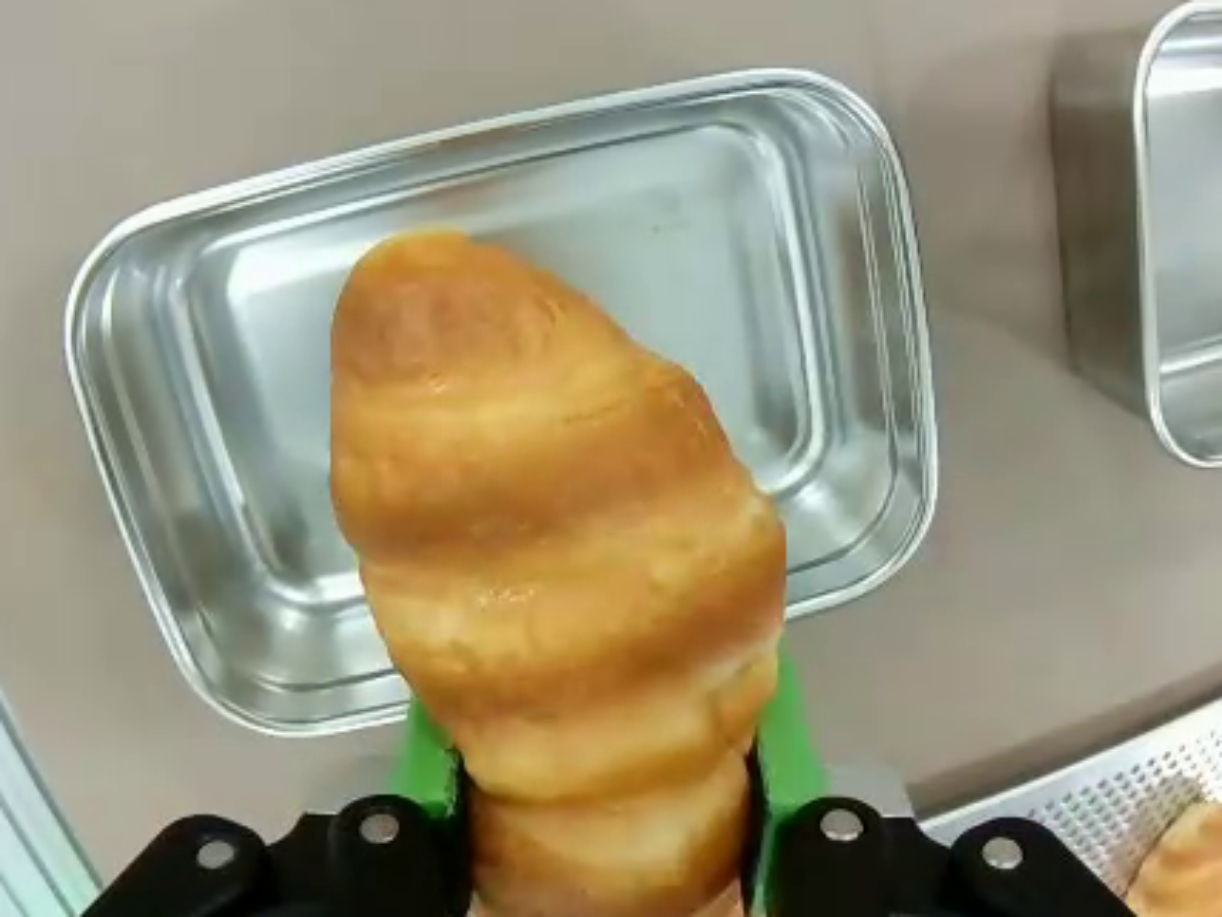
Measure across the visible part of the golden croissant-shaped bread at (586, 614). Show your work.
True size ≈ 4.6 cm
Edge pixels: (409, 677), (782, 545)
Apparent size = √((782 − 409)² + (677 − 545)²) = 396 px
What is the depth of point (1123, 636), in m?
0.336
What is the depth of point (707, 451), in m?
0.117
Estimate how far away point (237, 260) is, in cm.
24.8
